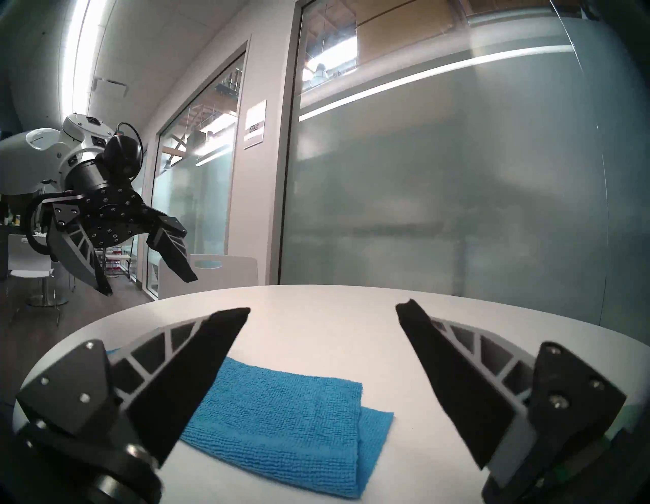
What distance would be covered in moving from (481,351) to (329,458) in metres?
0.119

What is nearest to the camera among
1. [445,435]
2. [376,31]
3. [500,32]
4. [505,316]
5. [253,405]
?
[445,435]

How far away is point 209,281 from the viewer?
1.045 metres

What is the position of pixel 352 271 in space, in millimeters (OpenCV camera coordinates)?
(137, 114, 1100)

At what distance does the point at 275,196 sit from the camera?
1354mm

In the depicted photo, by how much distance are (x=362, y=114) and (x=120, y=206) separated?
3.600 feet

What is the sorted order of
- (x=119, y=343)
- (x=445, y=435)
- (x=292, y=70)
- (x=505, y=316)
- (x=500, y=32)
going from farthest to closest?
1. (x=292, y=70)
2. (x=500, y=32)
3. (x=505, y=316)
4. (x=119, y=343)
5. (x=445, y=435)

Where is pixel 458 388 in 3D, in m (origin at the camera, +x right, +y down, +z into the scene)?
(0.042, 0.043, 0.068)

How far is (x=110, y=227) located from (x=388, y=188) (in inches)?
36.81

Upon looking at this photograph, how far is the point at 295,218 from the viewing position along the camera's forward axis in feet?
4.411

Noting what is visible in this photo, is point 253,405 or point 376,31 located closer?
point 253,405

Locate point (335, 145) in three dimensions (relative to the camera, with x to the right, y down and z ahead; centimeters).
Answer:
(6.5, -49.4, 118.8)

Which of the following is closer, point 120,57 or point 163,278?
point 163,278

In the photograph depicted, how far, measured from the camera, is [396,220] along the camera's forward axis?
0.970 m

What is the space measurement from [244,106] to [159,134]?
2744 millimetres

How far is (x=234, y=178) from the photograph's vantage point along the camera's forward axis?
166.2 cm

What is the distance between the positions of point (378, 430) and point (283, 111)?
1532 millimetres

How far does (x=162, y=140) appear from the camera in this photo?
3.474 metres

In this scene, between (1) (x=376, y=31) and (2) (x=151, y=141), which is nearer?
(1) (x=376, y=31)

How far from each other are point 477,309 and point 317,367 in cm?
48.7

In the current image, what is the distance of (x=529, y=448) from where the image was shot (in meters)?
0.040

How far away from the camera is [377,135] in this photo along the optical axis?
1.037 metres

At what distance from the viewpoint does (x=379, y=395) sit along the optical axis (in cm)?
21.0
